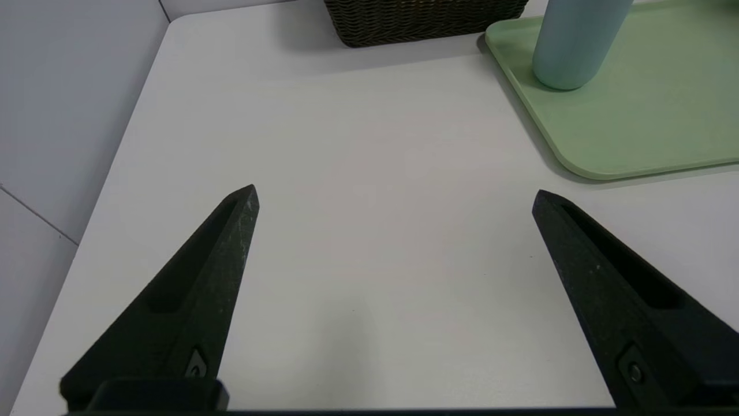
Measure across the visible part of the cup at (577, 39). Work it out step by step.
Actual size ≈ 6.7 cm
Opposite edges: (540, 28), (609, 49)
Size in pixels = √((609 - 540)² + (49 - 28)²) = 72 px
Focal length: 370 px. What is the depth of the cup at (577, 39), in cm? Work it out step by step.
Distance = focal length · actual size / size in pixels = 370 · 6.7 / 72 = 34.4 cm
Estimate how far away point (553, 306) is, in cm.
25.7
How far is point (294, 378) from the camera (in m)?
0.24
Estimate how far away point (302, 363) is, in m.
0.25
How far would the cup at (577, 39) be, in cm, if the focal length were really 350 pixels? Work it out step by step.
Distance = focal length · actual size / size in pixels = 350 · 6.7 / 72 = 32.6 cm
